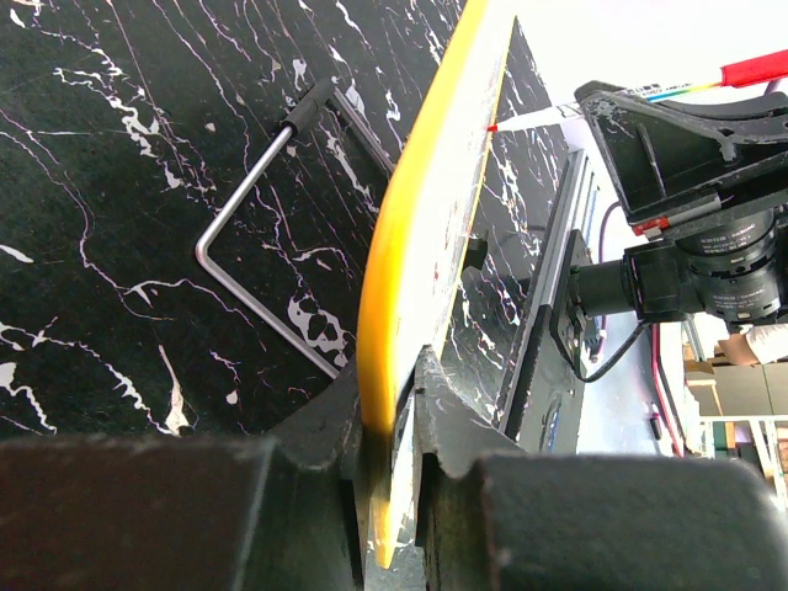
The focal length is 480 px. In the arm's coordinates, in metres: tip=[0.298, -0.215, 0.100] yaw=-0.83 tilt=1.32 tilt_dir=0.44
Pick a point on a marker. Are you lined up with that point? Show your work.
Marker: at (765, 68)
Where the gripper would land if lowered vertically: (223, 386)
Error right in the picture ≈ 0.167 m
Error up in the picture ≈ 0.170 m
Picture right, in the arm's axes = (cos(yaw), sin(yaw)) = (cos(-0.83), sin(-0.83)) = (0.675, -0.738)
Picture up, in the arm's axes = (-sin(yaw), cos(yaw)) = (0.738, 0.675)
Move = error right × picture right + error up × picture up = 0.167 × (0.675, -0.738) + 0.170 × (0.738, 0.675) = (0.238, -0.008) m
New position = tip + move = (0.298, -0.215) + (0.238, -0.008) = (0.536, -0.223) m
Distance to move = √(0.238² + (-0.008)²) = 0.238 m
Lined up (within 0.02 m)? 0.238 ≥ 0.02, so no
